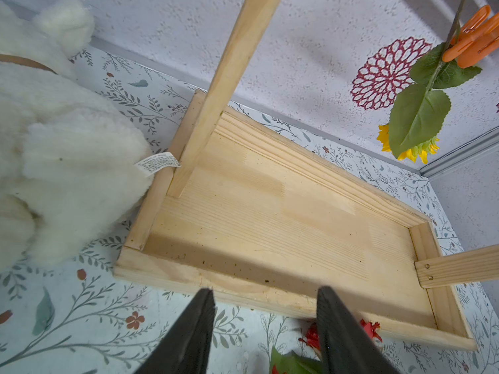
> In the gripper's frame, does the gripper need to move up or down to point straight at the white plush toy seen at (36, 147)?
Up.
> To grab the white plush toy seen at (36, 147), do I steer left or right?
Left.
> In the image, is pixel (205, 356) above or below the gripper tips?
Below.
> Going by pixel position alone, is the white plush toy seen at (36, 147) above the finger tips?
Yes.
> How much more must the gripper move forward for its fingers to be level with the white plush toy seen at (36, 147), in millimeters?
About 63 mm.
